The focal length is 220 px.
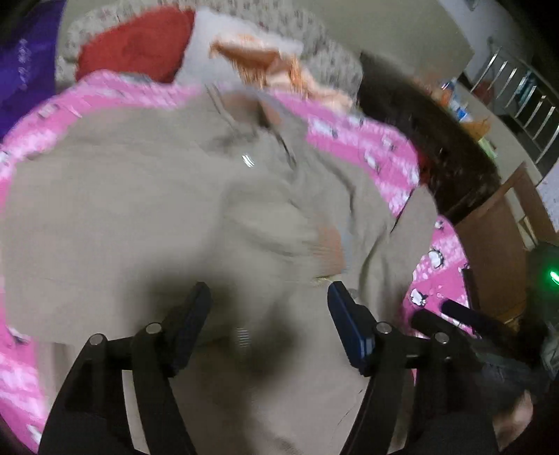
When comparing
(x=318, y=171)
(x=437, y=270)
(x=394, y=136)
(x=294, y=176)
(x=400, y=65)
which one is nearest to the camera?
(x=294, y=176)

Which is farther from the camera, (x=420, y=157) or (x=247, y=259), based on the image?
(x=420, y=157)

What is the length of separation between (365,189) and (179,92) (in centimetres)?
35.5

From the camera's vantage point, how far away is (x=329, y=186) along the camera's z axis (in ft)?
0.820

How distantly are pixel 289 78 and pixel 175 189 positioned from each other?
1.827 ft

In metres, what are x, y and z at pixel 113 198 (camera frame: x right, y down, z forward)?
(-0.120, -0.023, 0.134)

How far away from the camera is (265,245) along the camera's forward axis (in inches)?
7.31

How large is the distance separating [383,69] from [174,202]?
4.019 feet

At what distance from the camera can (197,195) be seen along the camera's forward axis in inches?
6.51

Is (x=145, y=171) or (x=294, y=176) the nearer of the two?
(x=145, y=171)

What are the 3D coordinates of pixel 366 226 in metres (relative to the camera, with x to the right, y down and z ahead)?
(0.121, -0.003, 0.250)

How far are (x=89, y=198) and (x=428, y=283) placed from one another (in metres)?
0.493

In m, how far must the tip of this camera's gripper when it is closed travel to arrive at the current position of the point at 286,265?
0.065

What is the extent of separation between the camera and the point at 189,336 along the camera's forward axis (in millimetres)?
75

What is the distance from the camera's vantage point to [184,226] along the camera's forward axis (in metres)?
0.151

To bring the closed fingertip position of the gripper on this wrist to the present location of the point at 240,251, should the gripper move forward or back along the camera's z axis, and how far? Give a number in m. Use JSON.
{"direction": "forward", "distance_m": 0.041}

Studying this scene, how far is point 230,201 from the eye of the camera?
0.181 meters

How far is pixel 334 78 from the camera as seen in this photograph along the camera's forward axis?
0.719 metres

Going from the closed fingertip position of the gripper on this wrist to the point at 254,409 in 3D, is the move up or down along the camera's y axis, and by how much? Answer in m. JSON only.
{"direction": "down", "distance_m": 0.105}

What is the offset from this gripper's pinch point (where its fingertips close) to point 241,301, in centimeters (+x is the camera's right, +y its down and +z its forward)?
(-2.1, 2.1, 3.1)

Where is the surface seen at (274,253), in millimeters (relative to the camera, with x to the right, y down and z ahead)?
(5, 21, 189)

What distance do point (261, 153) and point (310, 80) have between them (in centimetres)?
50.4

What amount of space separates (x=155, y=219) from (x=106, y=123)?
0.351 ft

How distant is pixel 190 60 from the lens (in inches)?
18.09

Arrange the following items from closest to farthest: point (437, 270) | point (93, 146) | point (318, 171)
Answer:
point (93, 146) < point (318, 171) < point (437, 270)

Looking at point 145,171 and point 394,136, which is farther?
point 394,136

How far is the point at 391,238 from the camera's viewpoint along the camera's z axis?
0.253 metres
